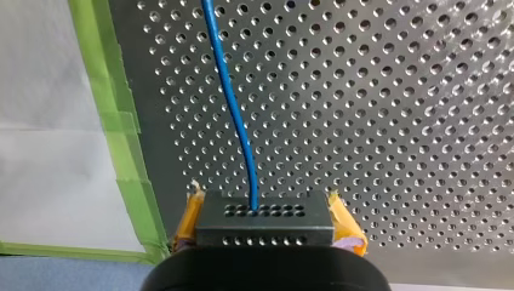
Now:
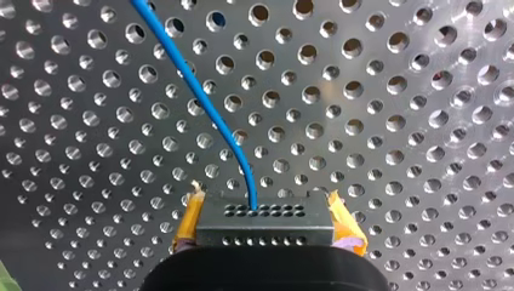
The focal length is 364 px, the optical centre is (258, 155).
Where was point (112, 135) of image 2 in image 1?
[239, 88]
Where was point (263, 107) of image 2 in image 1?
[333, 77]
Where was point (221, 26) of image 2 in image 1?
[316, 30]
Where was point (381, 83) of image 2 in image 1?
[402, 67]
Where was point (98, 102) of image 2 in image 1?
[236, 68]
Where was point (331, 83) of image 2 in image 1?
[374, 65]
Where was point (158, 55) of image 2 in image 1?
[277, 43]
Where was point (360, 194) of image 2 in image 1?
[383, 134]
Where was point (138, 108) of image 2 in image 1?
[259, 73]
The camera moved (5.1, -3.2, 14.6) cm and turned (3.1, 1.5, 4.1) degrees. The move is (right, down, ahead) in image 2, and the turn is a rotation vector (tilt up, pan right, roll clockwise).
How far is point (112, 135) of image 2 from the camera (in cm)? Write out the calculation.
Match in image 1: (239, 88)
Lens distortion: small
With the camera's turn undone = (239, 88) rotated by (-3.1, -1.5, -4.1) degrees = (226, 110)
Disparity in x = 226 - 112 = 114 px
Pixels from centre = 226 - 258 = -32 px
Depth = (focal length * move right - pixels from centre * move ahead) / disparity = (364 * 5.1 - (-32) * 14.6) / 114 = (1856.4 - (-467.2)) / 114 = 2323.6 / 114 = 20.4 cm
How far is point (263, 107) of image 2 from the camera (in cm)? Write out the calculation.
Match in image 1: (333, 77)
Lens distortion: small
With the camera's turn undone = (333, 77) rotated by (-3.1, -1.5, -4.1) degrees = (317, 93)
Disparity in x = 317 - 263 = 54 px
Pixels from centre = 317 - 258 = 59 px
Depth = (focal length * move right - pixels from centre * move ahead) / disparity = (364 * 5.1 - 59 * 14.6) / 54 = (1856.4 - 861.4) / 54 = 995 / 54 = 18.4 cm
